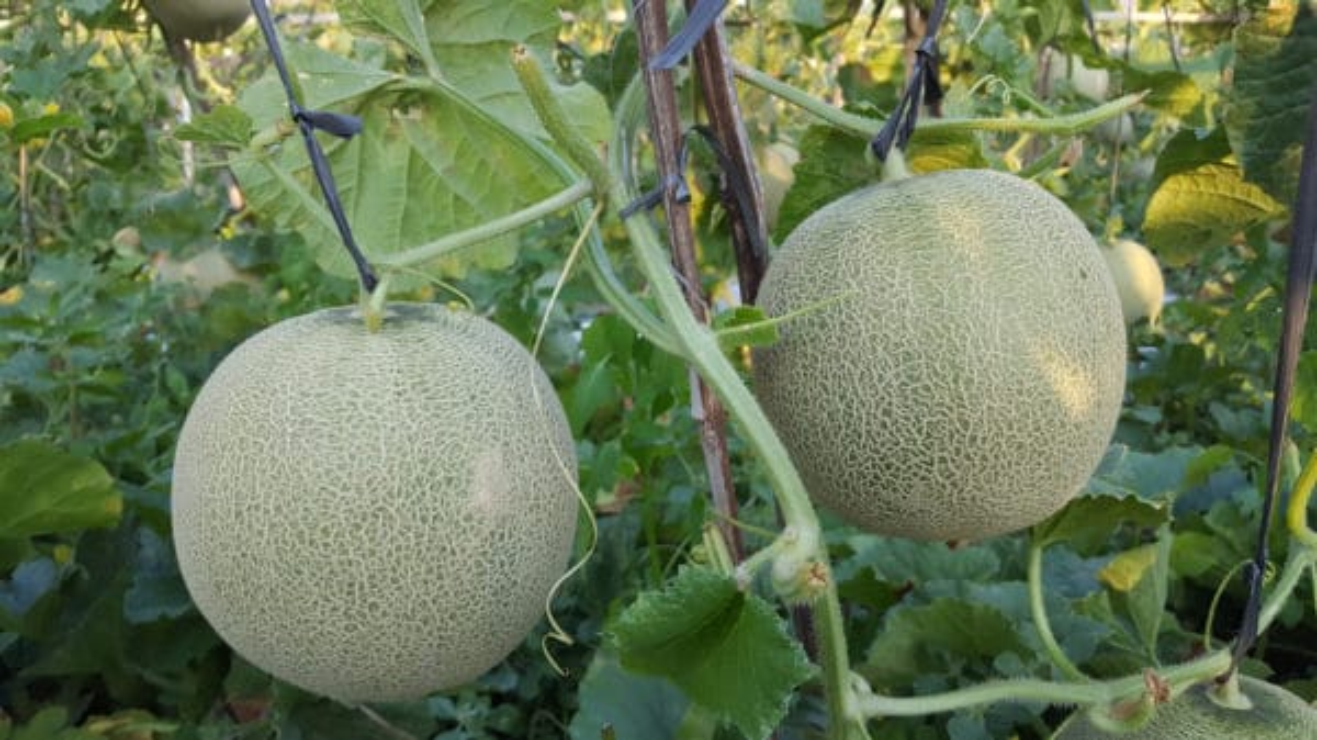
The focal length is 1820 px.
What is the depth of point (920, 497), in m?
0.717
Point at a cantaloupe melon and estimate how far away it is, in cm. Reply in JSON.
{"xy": [376, 501], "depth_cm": 69.1}
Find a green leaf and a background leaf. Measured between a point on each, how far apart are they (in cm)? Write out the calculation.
Green leaf: at (407, 181), depth ≈ 85.5 cm
Background leaf: at (938, 640), depth ≈ 88.9 cm
Difference across the image ≈ 33.7 cm
Depth difference = 88.9 - 85.5 = 3.4 cm
Total distance = sqrt(difference across the image^2 + depth difference^2) = sqrt(33.7^2 + 3.4^2) = 33.9 cm
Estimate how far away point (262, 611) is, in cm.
70.6
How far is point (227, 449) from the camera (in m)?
0.708
